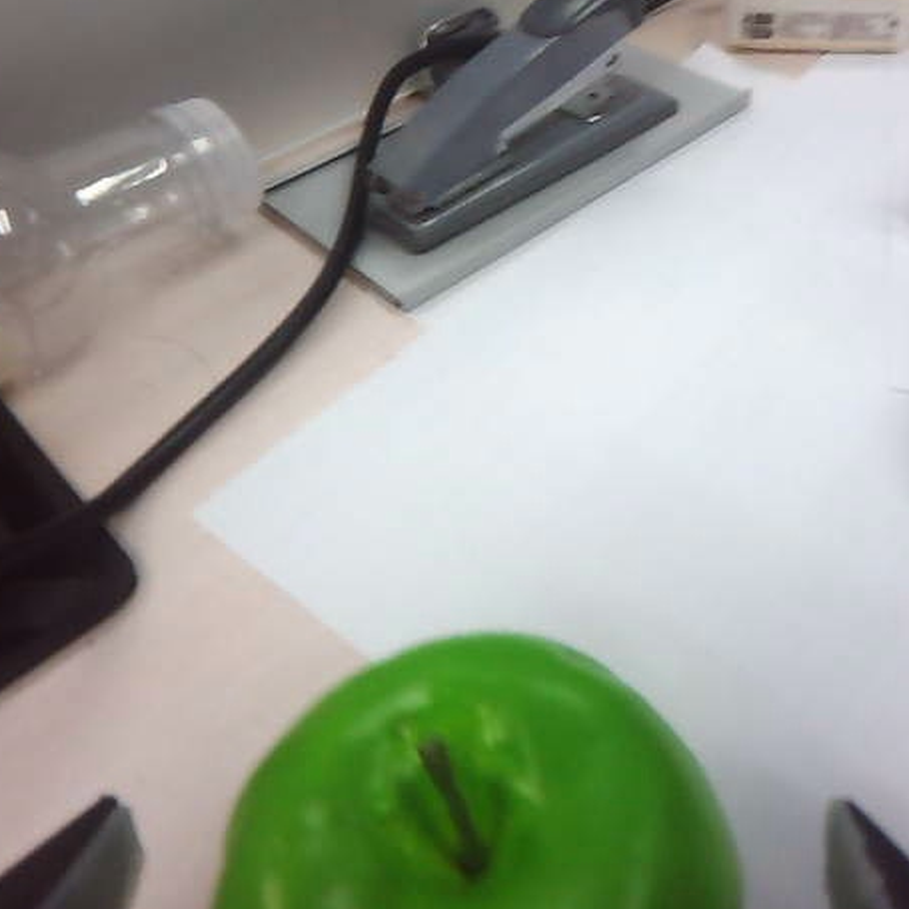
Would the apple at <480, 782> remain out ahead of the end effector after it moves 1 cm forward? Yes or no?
Yes
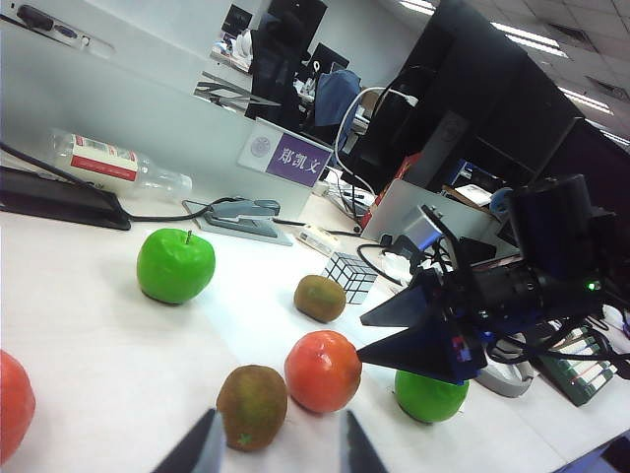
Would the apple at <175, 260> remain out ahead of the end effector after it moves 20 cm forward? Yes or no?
Yes
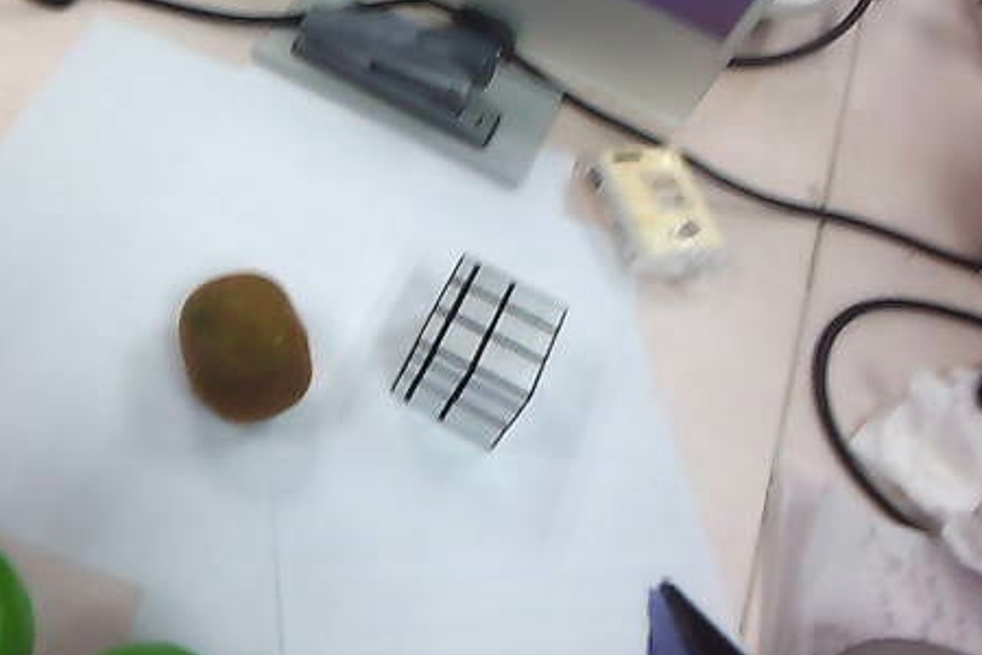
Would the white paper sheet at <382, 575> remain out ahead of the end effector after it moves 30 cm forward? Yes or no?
No
